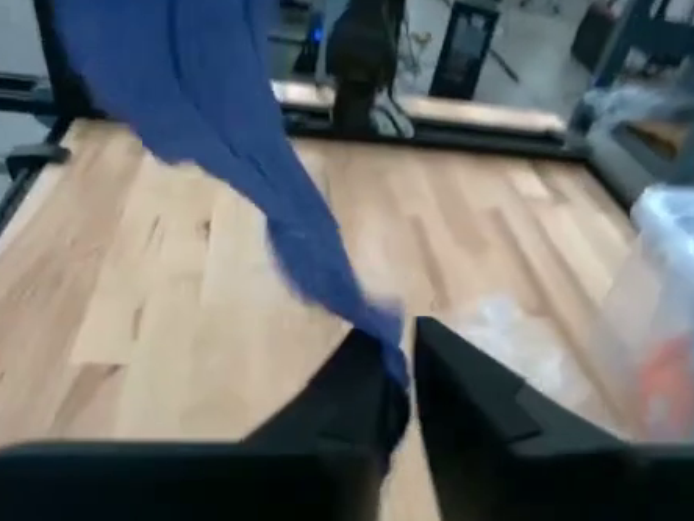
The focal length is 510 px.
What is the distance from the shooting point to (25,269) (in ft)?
1.44

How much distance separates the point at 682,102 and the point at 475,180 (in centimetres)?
156.4

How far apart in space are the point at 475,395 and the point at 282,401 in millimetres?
328

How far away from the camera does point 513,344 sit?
460 mm

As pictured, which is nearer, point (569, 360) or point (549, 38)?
point (569, 360)

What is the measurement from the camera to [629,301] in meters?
0.42

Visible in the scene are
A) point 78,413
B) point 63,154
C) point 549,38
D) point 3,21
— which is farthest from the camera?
point 549,38

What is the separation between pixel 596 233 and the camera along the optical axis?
631 millimetres

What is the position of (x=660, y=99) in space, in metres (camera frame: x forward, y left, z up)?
(1.785, -1.123, 0.577)

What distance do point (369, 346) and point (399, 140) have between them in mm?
659

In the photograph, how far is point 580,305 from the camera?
1.702 feet

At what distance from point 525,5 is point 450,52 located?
236.7 centimetres

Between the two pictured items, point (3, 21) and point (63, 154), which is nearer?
point (63, 154)

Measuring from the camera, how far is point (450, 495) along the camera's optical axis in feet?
0.28

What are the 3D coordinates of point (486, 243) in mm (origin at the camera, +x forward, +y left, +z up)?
(579, -160, 20)

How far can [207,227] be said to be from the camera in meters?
0.52

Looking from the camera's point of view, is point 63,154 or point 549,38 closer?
point 63,154

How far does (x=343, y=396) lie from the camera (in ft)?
0.23

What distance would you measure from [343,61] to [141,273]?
0.37 meters

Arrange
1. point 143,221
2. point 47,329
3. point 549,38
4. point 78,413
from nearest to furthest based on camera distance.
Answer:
1. point 78,413
2. point 47,329
3. point 143,221
4. point 549,38

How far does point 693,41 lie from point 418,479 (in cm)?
217.8

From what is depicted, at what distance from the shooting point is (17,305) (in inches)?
16.05

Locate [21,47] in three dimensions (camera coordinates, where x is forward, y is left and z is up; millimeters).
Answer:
(2294, 1482, 967)
